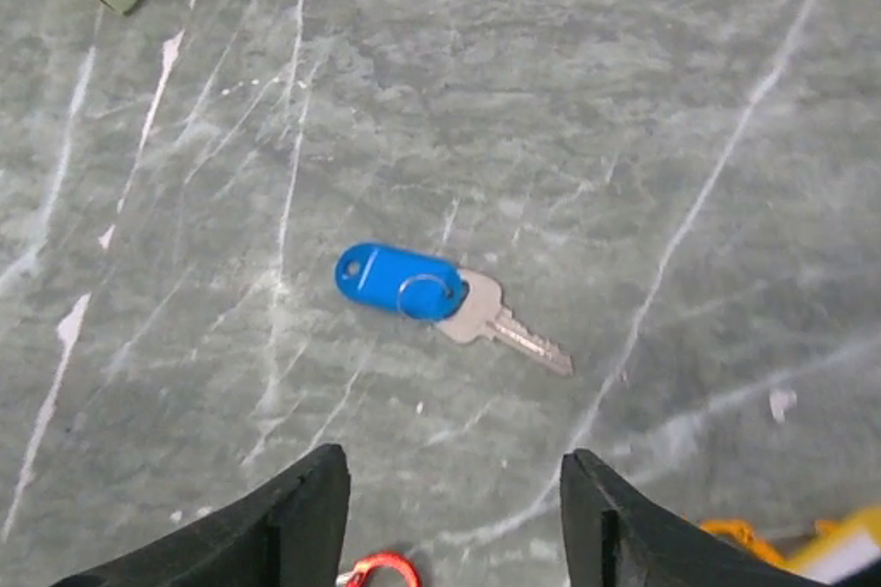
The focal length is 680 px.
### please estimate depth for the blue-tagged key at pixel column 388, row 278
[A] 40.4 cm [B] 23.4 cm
[B] 23.4 cm

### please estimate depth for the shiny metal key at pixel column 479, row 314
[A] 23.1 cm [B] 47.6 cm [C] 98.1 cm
[A] 23.1 cm

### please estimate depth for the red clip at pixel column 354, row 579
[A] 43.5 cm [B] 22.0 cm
[B] 22.0 cm

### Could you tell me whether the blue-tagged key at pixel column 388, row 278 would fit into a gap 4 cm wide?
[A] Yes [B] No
[A] Yes

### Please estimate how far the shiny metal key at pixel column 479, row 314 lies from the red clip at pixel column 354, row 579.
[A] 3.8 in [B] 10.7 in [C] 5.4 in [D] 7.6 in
[A] 3.8 in

